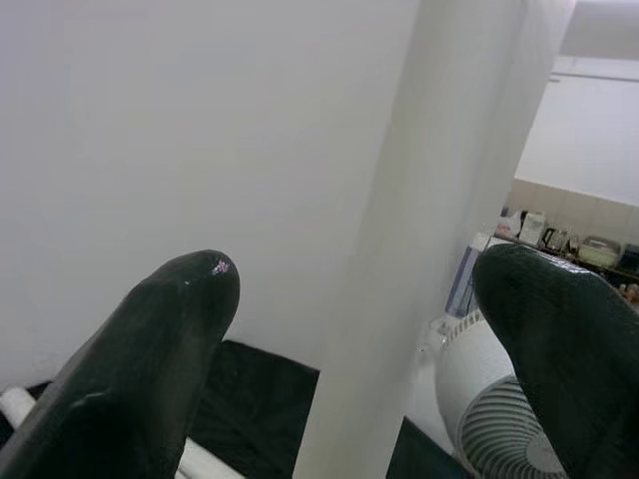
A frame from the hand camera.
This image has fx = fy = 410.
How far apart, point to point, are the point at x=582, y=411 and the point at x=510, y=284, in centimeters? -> 2.7cm
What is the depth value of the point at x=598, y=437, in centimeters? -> 6.4cm
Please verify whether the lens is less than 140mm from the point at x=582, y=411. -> yes
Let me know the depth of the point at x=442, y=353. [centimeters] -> 57.8cm
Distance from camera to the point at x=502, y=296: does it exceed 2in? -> yes
